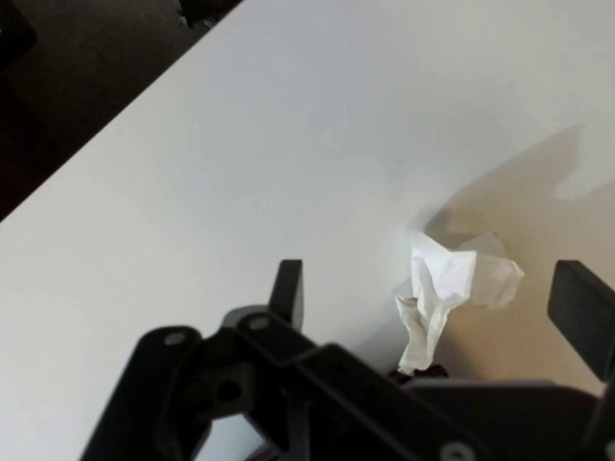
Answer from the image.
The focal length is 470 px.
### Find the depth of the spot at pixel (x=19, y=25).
about 93.6 centimeters

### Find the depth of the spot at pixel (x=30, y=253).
about 26.9 centimeters

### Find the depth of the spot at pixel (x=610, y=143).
about 24.5 centimeters

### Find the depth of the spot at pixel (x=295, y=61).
about 23.8 centimeters

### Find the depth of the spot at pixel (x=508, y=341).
about 27.5 centimeters

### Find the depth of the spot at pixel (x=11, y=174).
about 84.1 centimeters

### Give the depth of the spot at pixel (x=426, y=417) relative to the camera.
about 7.5 centimeters

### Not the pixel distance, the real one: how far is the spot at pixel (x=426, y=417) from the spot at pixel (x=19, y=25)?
about 111.3 centimeters

